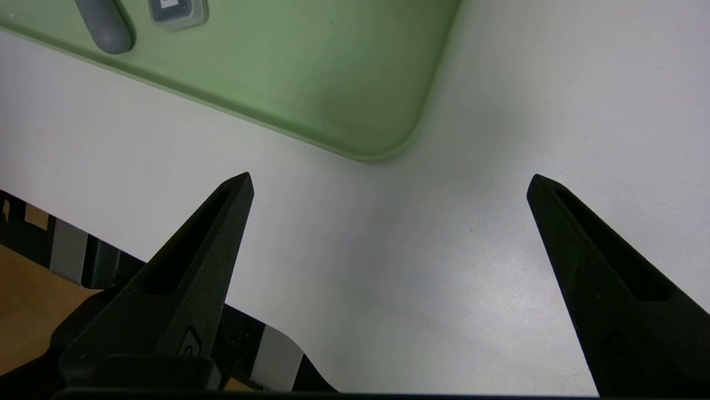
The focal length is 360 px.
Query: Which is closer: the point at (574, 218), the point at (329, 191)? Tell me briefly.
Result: The point at (574, 218), by the look of it.
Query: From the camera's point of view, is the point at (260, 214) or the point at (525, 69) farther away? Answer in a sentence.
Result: The point at (260, 214) is further.
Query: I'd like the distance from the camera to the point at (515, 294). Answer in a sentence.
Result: The depth is 21.3 cm.
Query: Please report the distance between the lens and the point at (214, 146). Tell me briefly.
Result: Depth: 25.5 cm.
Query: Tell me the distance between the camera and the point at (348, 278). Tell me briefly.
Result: Depth: 24.2 cm.
